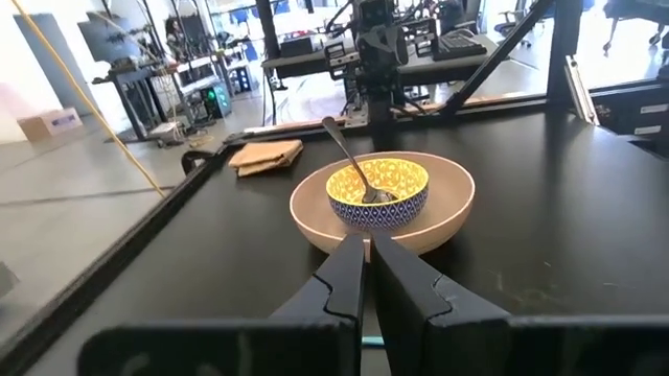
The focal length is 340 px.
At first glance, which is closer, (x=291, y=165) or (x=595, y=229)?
(x=595, y=229)

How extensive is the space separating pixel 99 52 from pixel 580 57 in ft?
15.656

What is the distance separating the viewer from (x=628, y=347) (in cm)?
3.6

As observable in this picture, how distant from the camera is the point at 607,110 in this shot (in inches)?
26.84

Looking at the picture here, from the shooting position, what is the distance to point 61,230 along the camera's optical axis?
8.351ft

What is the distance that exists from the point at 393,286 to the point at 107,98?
5647 mm

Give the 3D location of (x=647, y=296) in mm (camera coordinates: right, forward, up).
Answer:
(250, 270, -85)

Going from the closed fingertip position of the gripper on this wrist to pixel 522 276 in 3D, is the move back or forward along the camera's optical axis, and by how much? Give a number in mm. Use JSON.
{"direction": "forward", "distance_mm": 202}

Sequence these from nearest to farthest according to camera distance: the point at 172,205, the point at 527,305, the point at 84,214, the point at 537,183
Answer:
1. the point at 527,305
2. the point at 537,183
3. the point at 172,205
4. the point at 84,214

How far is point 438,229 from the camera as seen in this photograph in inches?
12.72

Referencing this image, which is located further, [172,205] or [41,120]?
[41,120]

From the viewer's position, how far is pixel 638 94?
66.0 cm

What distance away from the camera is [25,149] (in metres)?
5.155

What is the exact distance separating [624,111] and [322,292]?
864 mm

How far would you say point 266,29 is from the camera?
1.159 m

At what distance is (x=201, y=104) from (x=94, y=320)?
4958mm

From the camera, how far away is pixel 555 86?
672 millimetres

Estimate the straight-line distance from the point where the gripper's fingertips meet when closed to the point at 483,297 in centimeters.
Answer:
23.7

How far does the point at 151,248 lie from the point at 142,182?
311.9 cm

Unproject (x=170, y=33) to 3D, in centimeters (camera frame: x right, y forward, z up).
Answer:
(-219.6, 443.0, 208.0)

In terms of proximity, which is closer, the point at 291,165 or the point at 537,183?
the point at 537,183

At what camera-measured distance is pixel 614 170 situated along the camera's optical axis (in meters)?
0.438

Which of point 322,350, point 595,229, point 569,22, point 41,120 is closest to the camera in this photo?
point 322,350

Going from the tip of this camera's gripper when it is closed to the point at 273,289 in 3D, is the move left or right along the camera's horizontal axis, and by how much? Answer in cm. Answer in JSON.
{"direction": "left", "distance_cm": 7.7}

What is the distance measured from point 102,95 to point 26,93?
1.350 m

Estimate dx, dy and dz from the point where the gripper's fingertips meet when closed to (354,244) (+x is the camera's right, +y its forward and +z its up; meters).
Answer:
(-0.005, -0.015, 0.004)

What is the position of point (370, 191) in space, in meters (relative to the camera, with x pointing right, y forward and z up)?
(0.042, 0.424, -0.001)
